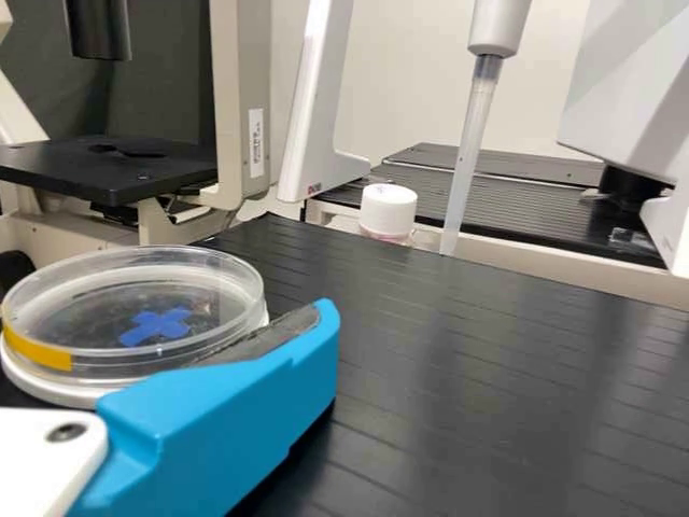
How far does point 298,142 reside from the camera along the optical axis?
1.295ft

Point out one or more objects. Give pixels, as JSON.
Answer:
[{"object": "clear-lidded petri dish", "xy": [135, 312]}]

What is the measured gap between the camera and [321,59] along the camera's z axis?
383mm
